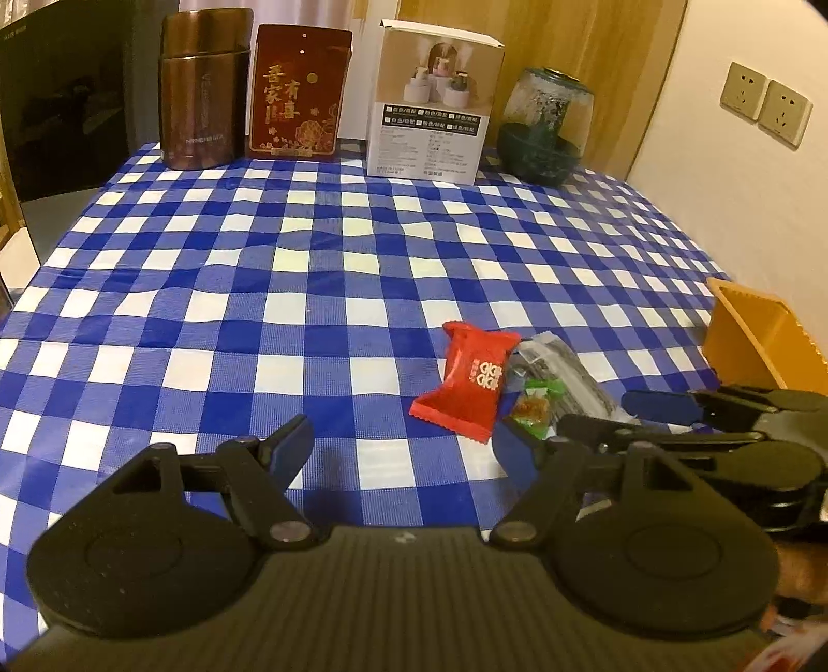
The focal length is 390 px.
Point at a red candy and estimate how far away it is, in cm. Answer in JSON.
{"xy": [464, 405], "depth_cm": 20.7}
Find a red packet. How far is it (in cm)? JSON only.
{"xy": [300, 64], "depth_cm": 34.9}
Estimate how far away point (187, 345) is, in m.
0.21
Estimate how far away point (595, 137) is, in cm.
58.7
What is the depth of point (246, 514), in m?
0.06
